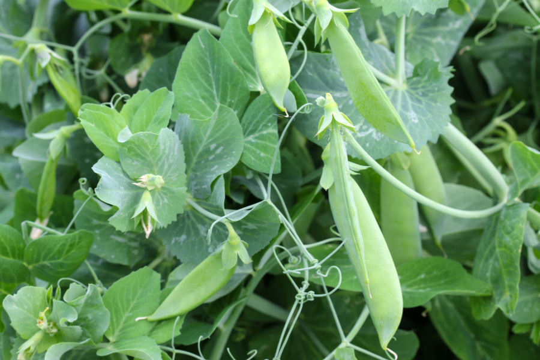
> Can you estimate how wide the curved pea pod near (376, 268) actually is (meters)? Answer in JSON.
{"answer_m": 0.014}
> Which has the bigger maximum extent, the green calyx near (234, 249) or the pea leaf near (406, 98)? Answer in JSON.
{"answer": "pea leaf"}
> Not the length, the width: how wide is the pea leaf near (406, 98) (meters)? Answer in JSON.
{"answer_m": 0.047}
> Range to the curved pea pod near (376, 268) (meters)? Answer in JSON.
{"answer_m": 0.192}
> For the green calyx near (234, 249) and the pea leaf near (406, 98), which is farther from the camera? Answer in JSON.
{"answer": "pea leaf"}
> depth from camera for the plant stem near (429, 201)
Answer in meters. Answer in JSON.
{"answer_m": 0.214}
